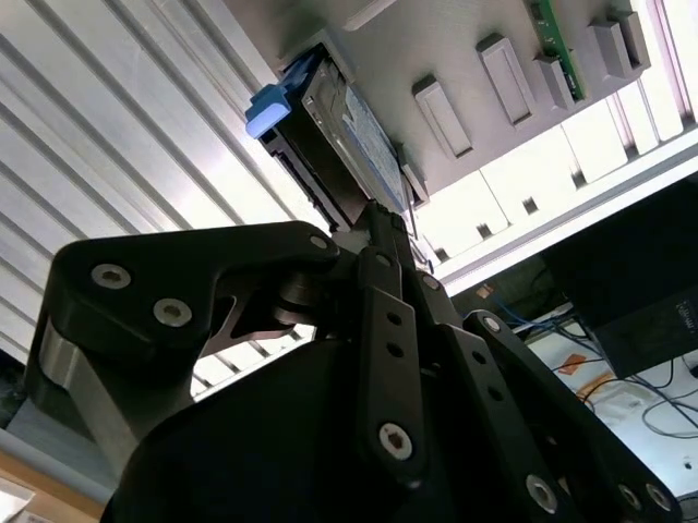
(1) Could you estimate how far pixel <315, 292> is from the camera?
Solution: 4.3 inches
(2) Can you tell how far pixel <682, 210> is from the camera?
Solution: 42.5 inches
(3) Range to pixel <120, 211>?
Solution: 13.6 inches
(4) What's the z-distance of pixel <223, 251> from the camera?
Solution: 3.7 inches
